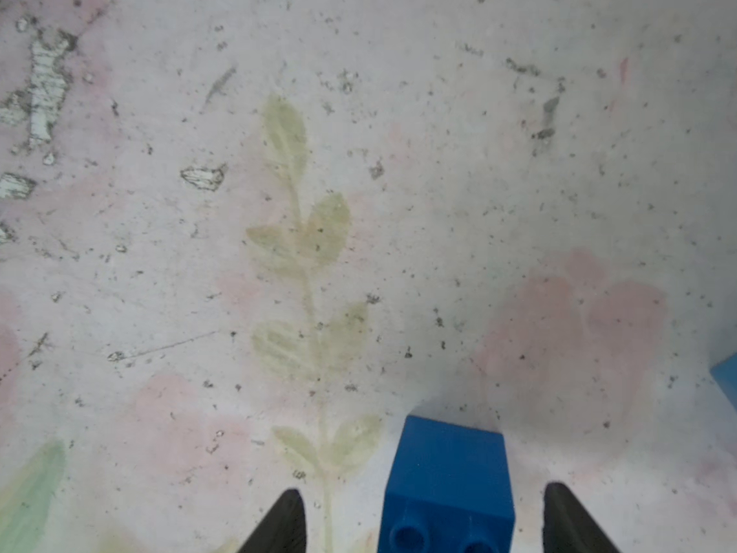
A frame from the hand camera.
(1) What's the depth to the surface at (281, 28)? (Unit: cm)
Solution: The camera is separated from the surface at (281, 28) by 13.6 centimetres.
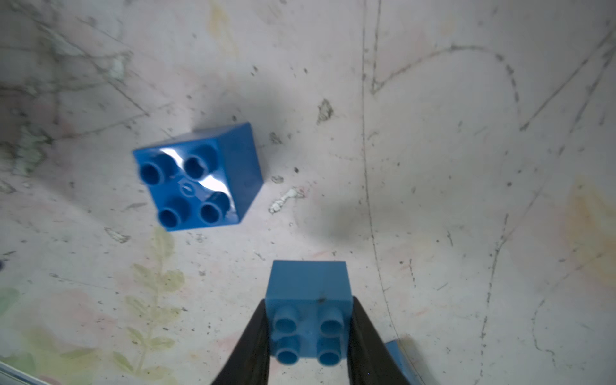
(2) What's the depth to the surface at (121, 100)? (Unit: cm)
Solution: The camera is separated from the surface at (121, 100) by 10.7 centimetres.
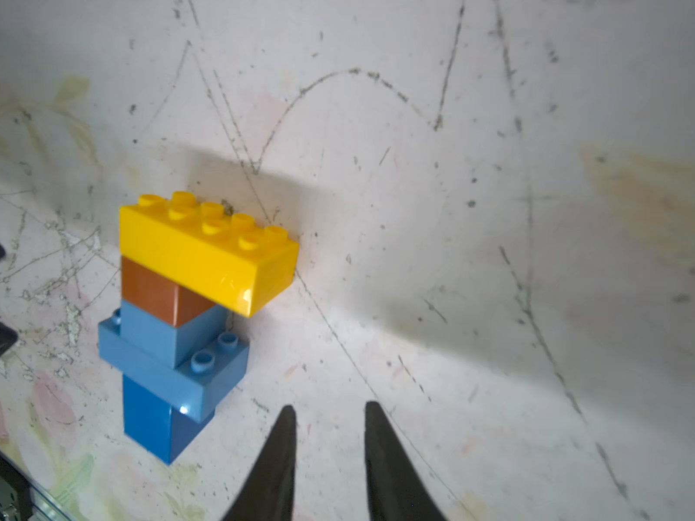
(3) What's the depth to the surface at (114, 423)? (Unit: cm)
Solution: The camera is separated from the surface at (114, 423) by 20.6 centimetres.
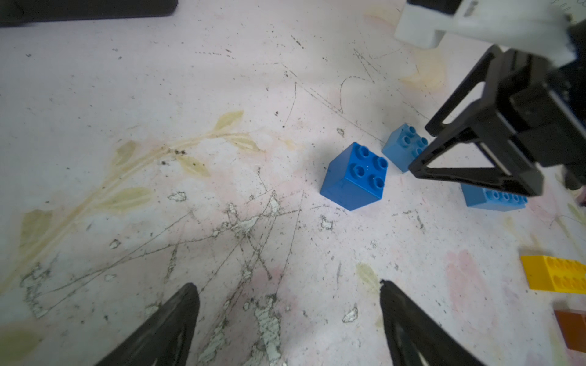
(4) What's the depth to the surface at (49, 125)? (Unit: cm)
Solution: The camera is separated from the surface at (49, 125) by 13.0 centimetres.
